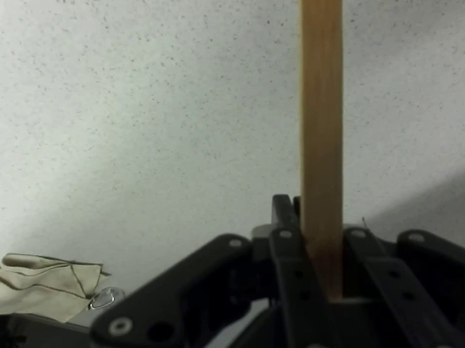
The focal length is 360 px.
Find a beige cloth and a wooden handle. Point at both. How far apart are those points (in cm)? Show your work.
Beige cloth: at (43, 286), depth ≈ 55.7 cm
Wooden handle: at (317, 92), depth ≈ 11.4 cm
Difference in the image plane ≈ 37.2 cm
Depth difference = 55.7 − 11.4 = 44.3 cm
Total distance = √(difference in the image plane² + depth difference²) = √(37.2² + 44.3²) = 57.8 cm
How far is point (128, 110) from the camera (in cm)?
33.3
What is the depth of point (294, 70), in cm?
31.1
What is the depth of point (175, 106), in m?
0.332
